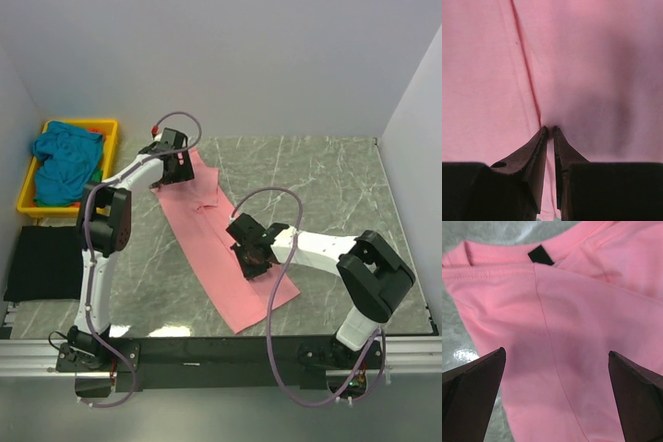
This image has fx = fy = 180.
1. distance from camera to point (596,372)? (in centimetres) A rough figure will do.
20 cm
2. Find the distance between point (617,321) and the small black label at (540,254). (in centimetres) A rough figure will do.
10 cm
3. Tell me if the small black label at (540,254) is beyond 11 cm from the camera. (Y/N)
Y
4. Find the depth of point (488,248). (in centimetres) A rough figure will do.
17 cm
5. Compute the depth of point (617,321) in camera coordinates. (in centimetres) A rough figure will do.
19 cm
